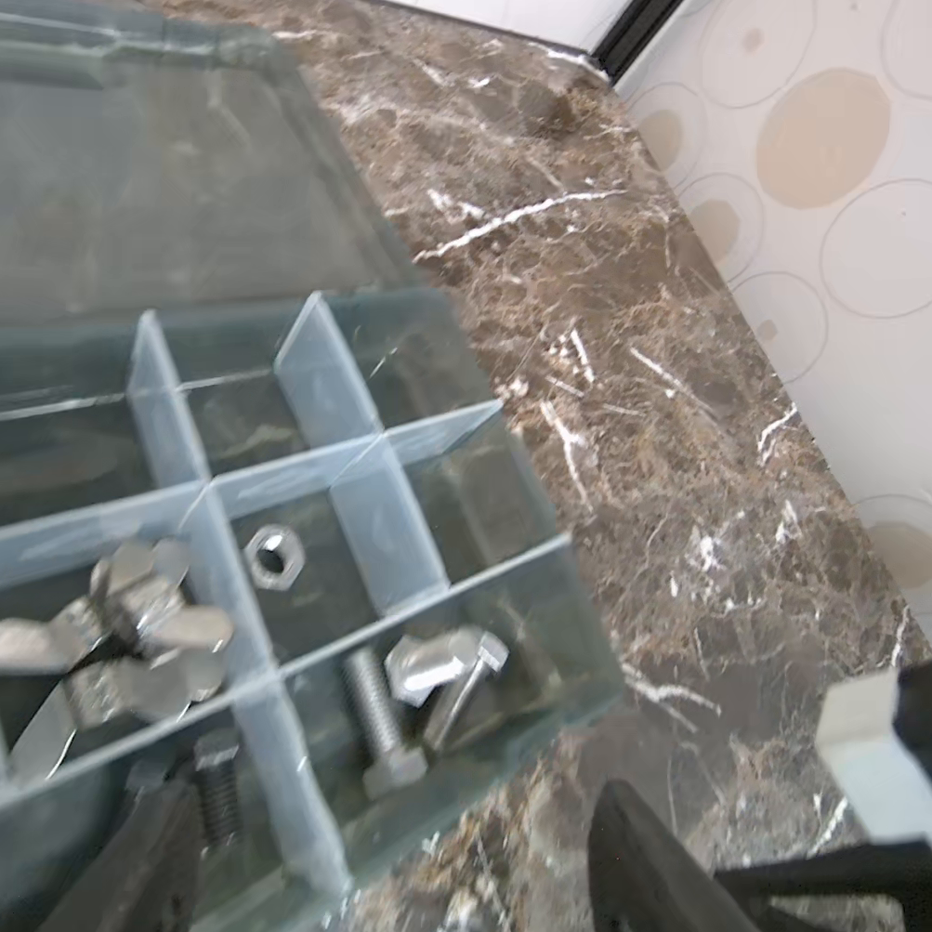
Would it be a mistake to describe the marble near <749, 599> as being to the right of the silver screw near <396, 770> in this photo?
(A) yes
(B) no
=> B
Sweeping the gripper from the image's right edge toward its left edge, which object does it meet first, the marble near <749, 599> or the silver screw near <396, 770>?
(A) the silver screw
(B) the marble
=> B
